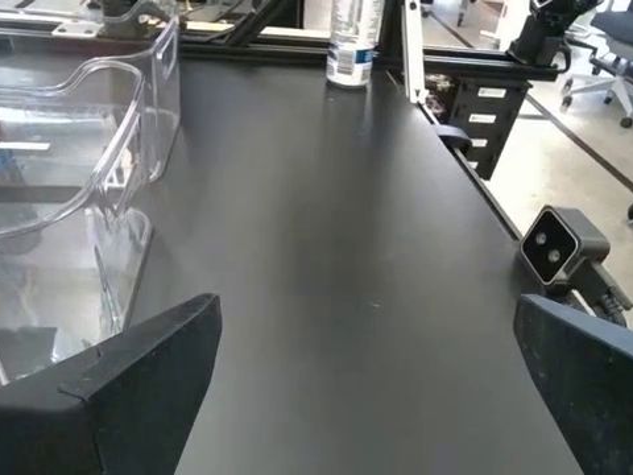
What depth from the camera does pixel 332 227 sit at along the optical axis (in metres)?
0.342

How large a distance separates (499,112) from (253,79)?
1.292 ft

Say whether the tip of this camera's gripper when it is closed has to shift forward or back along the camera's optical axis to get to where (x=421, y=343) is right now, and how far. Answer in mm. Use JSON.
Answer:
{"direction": "forward", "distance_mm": 154}

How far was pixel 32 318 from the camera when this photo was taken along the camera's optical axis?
0.836 ft

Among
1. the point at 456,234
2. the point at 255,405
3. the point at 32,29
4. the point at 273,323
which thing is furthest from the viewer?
the point at 32,29

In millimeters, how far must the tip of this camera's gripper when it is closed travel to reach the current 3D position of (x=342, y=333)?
161

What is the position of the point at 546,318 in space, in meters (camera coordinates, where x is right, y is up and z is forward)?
(0.051, -0.018, 0.091)

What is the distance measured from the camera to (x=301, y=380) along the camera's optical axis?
0.238 meters

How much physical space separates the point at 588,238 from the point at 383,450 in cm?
19.4

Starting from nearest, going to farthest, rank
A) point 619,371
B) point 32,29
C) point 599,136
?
point 619,371 < point 32,29 < point 599,136

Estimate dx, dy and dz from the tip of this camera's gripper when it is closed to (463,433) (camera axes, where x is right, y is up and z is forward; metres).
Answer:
(0.063, -0.083, 0.111)

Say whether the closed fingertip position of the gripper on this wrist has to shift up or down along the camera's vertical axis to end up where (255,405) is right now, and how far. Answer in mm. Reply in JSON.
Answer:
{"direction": "down", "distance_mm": 68}

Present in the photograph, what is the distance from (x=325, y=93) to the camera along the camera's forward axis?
54.5cm

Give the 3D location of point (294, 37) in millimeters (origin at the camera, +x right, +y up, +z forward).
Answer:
(-31, 288, 618)

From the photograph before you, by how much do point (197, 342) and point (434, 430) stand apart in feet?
0.574

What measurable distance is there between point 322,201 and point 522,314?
275mm

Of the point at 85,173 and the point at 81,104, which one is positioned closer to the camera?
the point at 81,104

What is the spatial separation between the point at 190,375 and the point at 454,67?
0.645 m

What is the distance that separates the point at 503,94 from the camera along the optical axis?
0.657 meters

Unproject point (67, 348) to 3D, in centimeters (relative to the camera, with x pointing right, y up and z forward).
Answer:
(-13.8, -6.2, 24.1)

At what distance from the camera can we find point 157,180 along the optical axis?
0.373m

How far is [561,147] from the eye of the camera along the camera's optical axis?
2.366 m

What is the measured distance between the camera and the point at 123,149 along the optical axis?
0.219m

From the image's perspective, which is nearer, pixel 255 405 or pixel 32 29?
pixel 255 405

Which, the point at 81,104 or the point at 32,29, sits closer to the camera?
the point at 81,104

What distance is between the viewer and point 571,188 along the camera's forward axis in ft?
6.690

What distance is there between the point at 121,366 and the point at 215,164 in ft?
1.141
